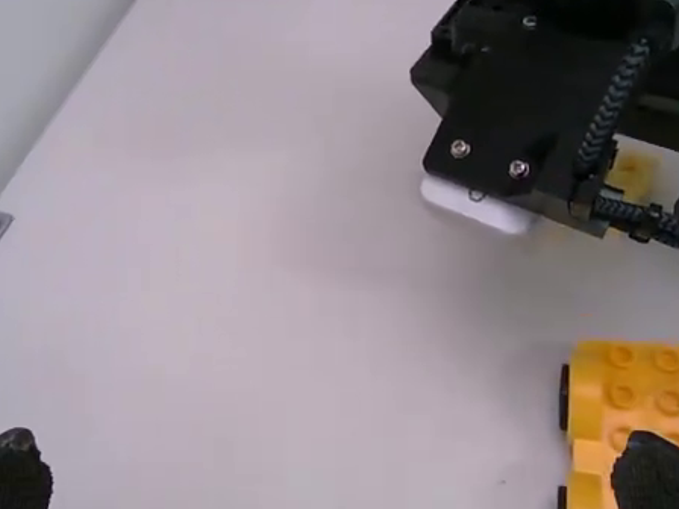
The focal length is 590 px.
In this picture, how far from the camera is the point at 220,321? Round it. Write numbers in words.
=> Thirty-three centimetres.
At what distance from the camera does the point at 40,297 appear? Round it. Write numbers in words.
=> Thirty-eight centimetres.
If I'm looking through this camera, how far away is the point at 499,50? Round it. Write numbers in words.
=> Nineteen centimetres.
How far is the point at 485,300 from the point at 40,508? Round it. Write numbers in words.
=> Twenty-three centimetres.
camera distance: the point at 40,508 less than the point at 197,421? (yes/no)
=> Yes.
